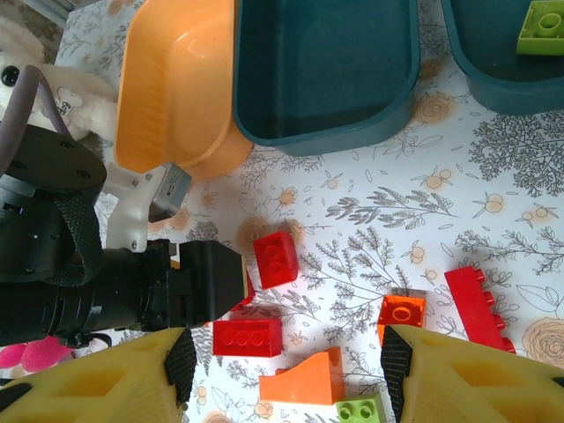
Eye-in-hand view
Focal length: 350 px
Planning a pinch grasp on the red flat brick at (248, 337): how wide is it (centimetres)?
3.2 cm
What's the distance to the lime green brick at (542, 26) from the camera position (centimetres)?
25.2 cm
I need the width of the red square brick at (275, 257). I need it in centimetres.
3.7 cm
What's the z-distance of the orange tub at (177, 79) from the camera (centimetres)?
45.8 cm
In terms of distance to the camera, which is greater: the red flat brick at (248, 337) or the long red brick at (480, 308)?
The red flat brick
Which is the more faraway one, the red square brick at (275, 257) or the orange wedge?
The red square brick
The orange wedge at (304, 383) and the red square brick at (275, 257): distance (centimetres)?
10.7 cm
